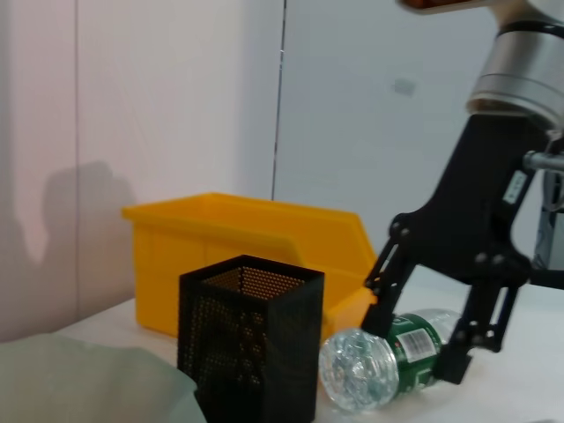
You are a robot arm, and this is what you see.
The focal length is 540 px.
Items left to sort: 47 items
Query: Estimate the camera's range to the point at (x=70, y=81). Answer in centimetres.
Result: 51.1
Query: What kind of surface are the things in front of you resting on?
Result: They are resting on a white surface.
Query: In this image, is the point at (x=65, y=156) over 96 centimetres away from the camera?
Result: no
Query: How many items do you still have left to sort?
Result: 47 items
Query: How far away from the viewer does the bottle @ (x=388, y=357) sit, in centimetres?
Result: 37.7
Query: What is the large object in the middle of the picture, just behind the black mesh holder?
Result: A yellow plastic bin
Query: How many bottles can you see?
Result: One
